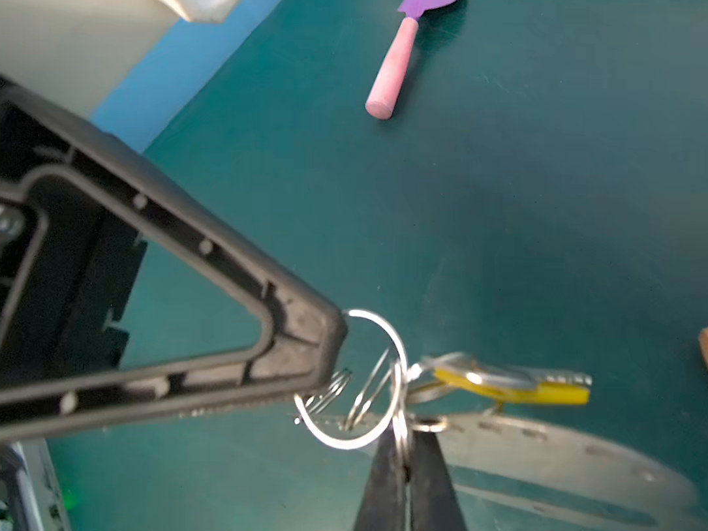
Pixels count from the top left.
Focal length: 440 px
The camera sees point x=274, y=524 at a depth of 301 millimeters.
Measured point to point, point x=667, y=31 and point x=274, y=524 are 426 millimeters apart.
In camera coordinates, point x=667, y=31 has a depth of 294 millimeters.
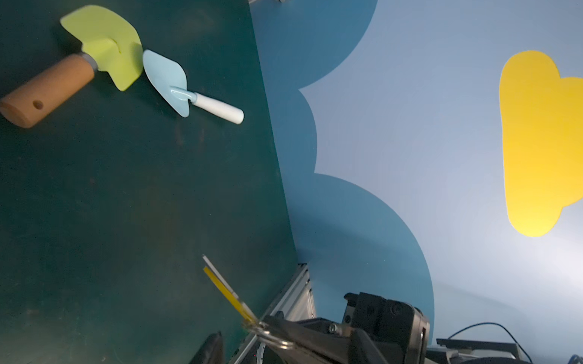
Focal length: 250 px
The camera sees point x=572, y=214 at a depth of 526 millimeters.
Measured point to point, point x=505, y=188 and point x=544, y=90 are 191 millimeters apart.
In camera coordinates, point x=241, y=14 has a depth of 587 millimeters.
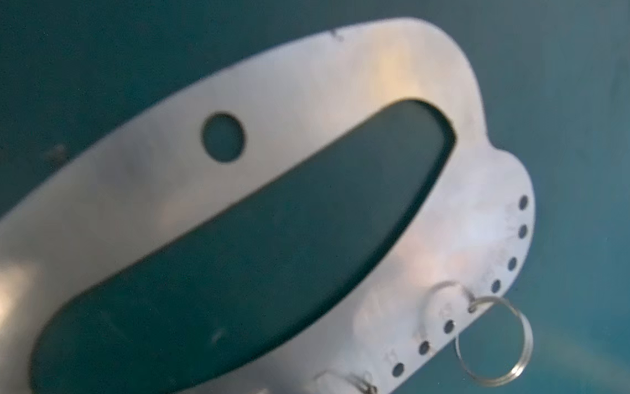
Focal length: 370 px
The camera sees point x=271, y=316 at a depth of 79 millimeters.
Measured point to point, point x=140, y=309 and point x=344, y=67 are 59 millimeters apart.
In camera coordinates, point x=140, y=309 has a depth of 67 millimeters.
